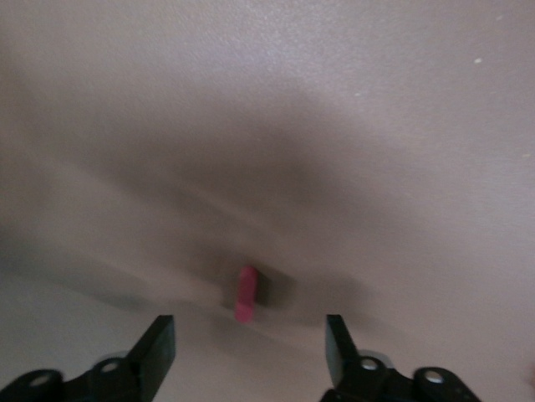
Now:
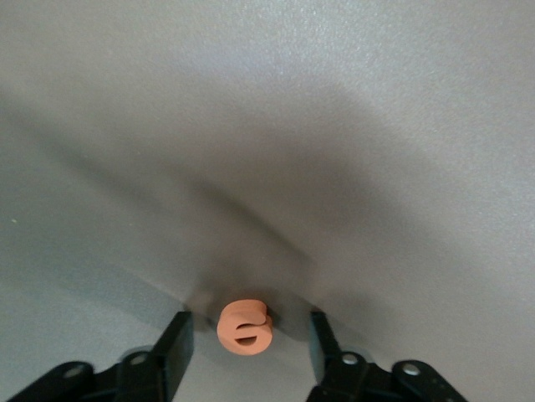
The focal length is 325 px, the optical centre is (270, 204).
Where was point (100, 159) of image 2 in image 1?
[178, 341]
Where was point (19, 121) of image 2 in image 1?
[116, 323]
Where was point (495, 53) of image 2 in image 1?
[453, 252]
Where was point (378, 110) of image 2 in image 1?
[377, 292]
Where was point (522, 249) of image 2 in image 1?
[491, 362]
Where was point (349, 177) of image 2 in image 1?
[361, 333]
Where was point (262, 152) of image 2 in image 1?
[297, 325]
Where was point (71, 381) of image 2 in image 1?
on the gripper
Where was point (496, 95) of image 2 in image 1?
[458, 275]
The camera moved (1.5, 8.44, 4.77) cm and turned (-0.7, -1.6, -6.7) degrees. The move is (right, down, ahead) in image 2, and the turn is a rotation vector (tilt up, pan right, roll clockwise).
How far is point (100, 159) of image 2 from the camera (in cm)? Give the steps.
Same point in image 1: (178, 341)
Lens distortion: small
With the camera's turn undone = (178, 341) rotated by (0.7, 1.6, 6.7) degrees = (173, 324)
Shift in y = 324 − 159 = 165 px
Pixels from centre = 324 − 204 = 120 px
Depth = (focal length × move down − pixels from centre × move ahead) / shift = (325 × 8.44 − 120 × 4.77) / 165 = (2743 − 572.4) / 165 = 2170.6 / 165 = 13.2 cm
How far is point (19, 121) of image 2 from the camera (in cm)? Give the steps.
Same point in image 1: (116, 323)
Lens distortion: small
With the camera's turn undone = (116, 323) rotated by (0.7, 1.6, 6.7) degrees = (115, 299)
Shift in y = 299 − 121 = 178 px
Pixels from centre = 299 − 204 = 95 px
Depth = (focal length × move down − pixels from centre × move ahead) / shift = (325 × 8.44 − 95 × 4.77) / 178 = (2743 − 453.15) / 178 = 2289.85 / 178 = 12.9 cm
